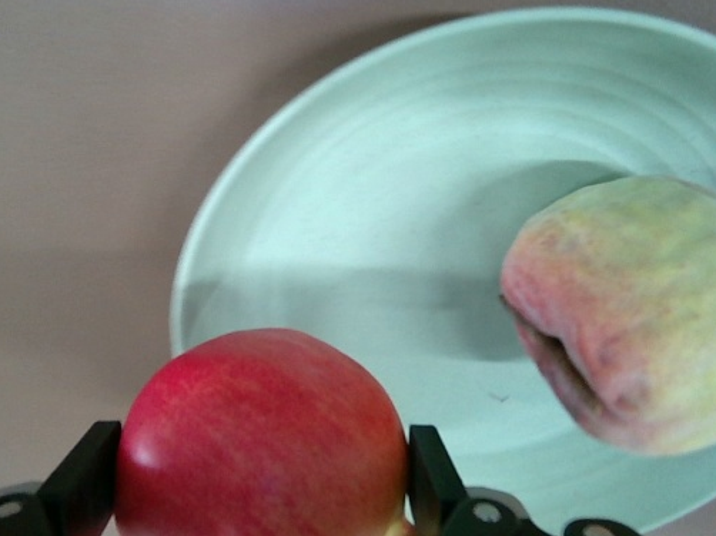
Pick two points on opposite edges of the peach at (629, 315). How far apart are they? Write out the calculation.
Physical size: about 8.0 cm
Endpoints: (629, 177), (629, 449)
Size in the image = 449 - 177 = 272 px
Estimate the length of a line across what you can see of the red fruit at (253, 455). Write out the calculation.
Physical size: about 7.2 cm
Endpoints: (117, 455), (408, 455)
Size in the image = 408 - 117 = 291 px
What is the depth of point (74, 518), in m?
0.12
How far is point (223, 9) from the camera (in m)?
0.17
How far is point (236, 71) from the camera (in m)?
0.17
